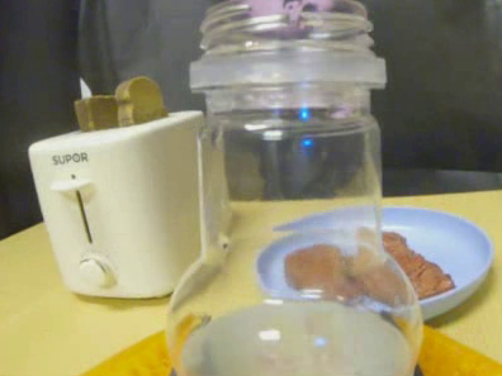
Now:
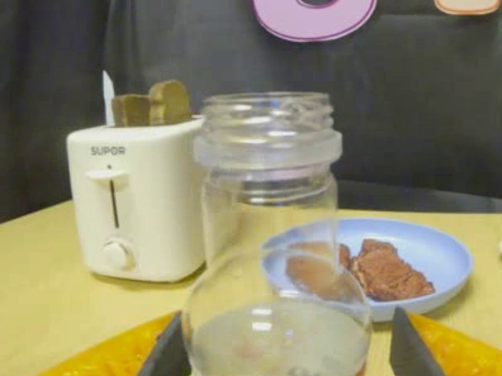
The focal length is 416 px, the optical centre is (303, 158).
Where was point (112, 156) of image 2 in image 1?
[75, 164]
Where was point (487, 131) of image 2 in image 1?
[487, 103]
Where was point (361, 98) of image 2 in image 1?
hidden
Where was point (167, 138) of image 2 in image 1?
[136, 139]
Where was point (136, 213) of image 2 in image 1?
[109, 225]
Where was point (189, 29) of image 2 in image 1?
[162, 25]
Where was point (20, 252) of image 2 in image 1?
[5, 274]
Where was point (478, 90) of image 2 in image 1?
[473, 61]
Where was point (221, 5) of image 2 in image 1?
out of view
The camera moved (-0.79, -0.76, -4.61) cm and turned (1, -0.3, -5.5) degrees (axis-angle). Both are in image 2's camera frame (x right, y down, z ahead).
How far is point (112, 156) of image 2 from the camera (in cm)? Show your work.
In image 1: (75, 164)
Lens distortion: too large to triangulate
Depth by eye: about 35.0 cm
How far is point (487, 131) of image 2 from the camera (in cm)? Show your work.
In image 1: (487, 103)
Lens distortion: too large to triangulate
Depth by eye: about 65.1 cm
